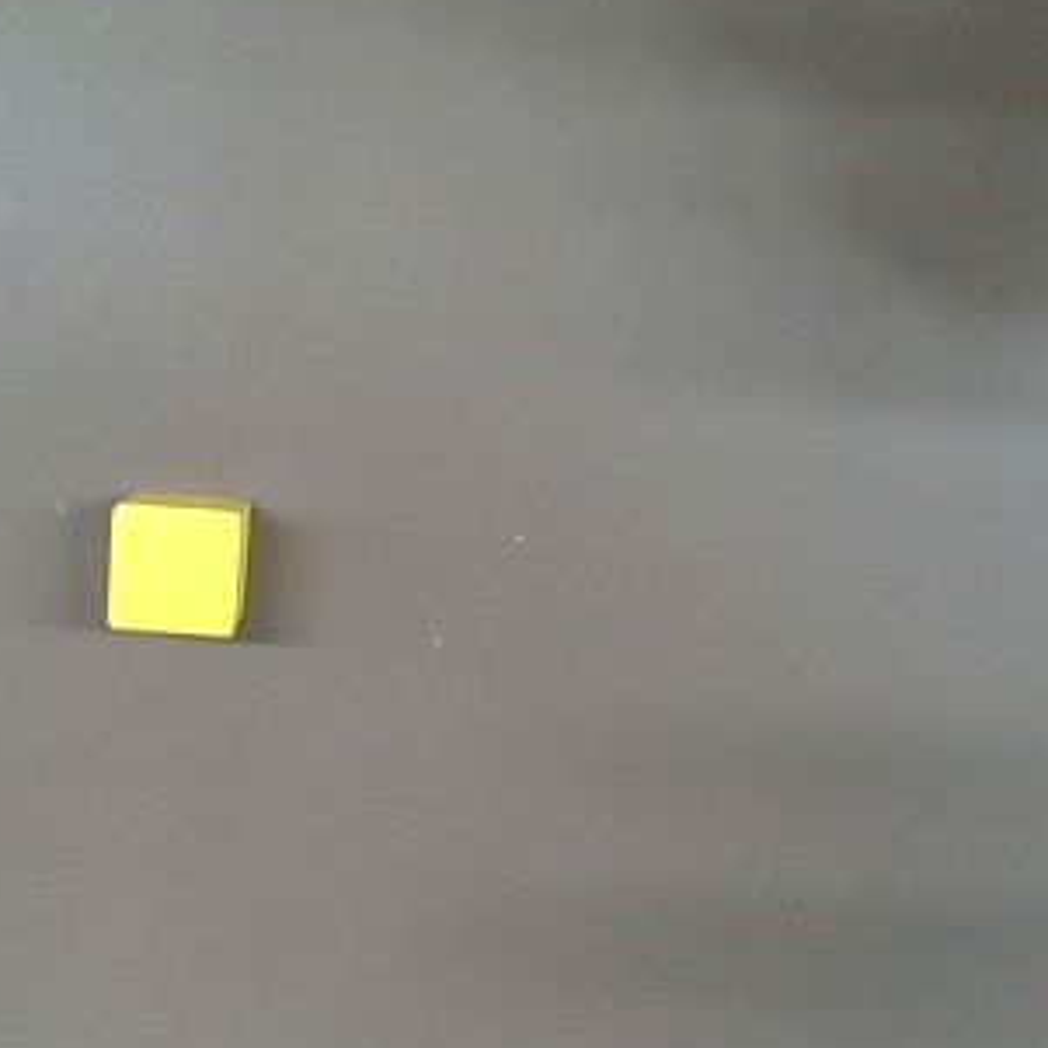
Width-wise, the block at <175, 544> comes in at 52 millimeters.
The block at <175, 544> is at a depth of 516 millimeters.
